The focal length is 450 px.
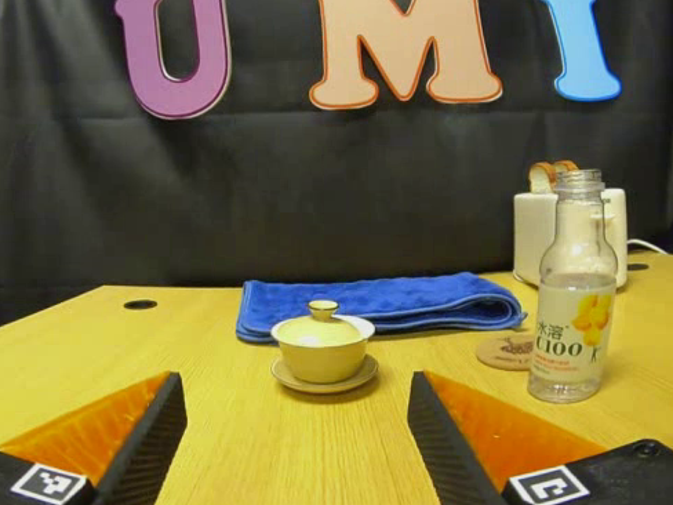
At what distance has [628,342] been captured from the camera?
0.370m

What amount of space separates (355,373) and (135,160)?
1.968ft

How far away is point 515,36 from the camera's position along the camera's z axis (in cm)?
68.2

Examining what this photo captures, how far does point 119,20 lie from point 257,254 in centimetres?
58.0

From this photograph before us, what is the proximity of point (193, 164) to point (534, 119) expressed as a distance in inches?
24.50

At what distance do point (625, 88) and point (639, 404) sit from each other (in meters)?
0.722

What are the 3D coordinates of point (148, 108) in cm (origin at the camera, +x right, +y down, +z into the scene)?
(-32.9, -27.9, 67.9)

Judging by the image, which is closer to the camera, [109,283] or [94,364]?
[94,364]

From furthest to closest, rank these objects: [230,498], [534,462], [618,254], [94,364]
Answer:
[618,254] > [94,364] > [230,498] > [534,462]

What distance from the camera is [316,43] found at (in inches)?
26.27

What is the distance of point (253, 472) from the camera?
0.235 meters

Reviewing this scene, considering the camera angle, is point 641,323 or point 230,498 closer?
point 230,498

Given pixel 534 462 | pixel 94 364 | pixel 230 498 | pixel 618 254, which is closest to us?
pixel 534 462

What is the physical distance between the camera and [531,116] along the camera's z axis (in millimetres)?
710

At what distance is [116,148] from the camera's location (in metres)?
0.711

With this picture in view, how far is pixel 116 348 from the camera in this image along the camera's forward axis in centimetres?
44.3

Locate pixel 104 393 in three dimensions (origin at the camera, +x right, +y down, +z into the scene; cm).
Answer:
(-19.2, 14.5, 32.4)

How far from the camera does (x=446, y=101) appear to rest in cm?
69.6

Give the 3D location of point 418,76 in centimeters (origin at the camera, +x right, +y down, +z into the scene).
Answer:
(14.5, -33.3, 68.4)

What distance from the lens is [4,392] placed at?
0.287 m

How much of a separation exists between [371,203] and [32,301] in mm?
671

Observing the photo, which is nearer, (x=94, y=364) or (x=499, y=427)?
(x=499, y=427)

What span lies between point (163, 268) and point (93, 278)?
0.486ft
